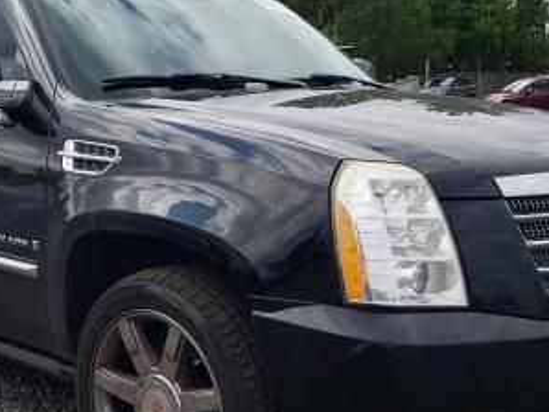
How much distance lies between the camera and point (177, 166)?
2.63m

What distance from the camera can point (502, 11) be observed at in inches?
2490

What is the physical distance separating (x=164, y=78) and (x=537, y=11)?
66.3 meters

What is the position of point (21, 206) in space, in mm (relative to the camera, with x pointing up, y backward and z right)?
(-1, -3096, -851)

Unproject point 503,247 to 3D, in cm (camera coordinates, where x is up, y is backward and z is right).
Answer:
(-10, -236, 56)

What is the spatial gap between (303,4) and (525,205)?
136ft

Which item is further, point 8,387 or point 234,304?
point 8,387

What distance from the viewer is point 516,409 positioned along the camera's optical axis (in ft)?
7.65

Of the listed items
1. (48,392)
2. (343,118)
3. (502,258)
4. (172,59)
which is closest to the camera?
(502,258)

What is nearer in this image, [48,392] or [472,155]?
[472,155]

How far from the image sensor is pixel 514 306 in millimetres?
2332

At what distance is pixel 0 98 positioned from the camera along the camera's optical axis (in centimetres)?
299

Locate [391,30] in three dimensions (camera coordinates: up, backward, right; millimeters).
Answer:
(8686, -48148, 5751)

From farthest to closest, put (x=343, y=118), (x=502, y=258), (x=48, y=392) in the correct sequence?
(x=48, y=392), (x=343, y=118), (x=502, y=258)

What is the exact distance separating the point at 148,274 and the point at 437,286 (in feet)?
2.82

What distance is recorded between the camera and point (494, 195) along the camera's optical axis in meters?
2.40

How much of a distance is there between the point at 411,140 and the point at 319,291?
1.70 ft

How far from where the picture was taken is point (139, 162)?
2.73 meters

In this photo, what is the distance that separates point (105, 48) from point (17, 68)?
0.31 metres

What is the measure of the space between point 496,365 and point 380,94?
153 centimetres

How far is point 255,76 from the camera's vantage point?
11.7 ft

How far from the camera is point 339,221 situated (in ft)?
7.65

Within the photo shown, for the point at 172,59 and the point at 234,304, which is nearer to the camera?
the point at 234,304
